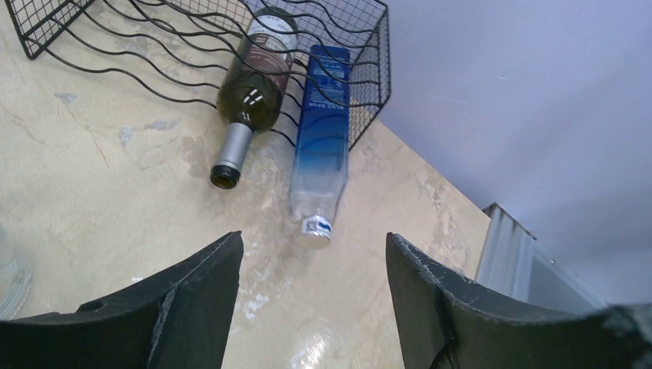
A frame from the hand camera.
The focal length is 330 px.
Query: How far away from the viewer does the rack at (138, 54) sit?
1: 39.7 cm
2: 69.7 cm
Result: 1
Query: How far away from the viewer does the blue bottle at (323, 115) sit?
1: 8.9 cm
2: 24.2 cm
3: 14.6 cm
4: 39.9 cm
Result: 4
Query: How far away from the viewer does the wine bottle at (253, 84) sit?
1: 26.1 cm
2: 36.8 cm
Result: 2
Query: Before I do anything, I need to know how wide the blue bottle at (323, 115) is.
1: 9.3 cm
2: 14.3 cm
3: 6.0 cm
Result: 3
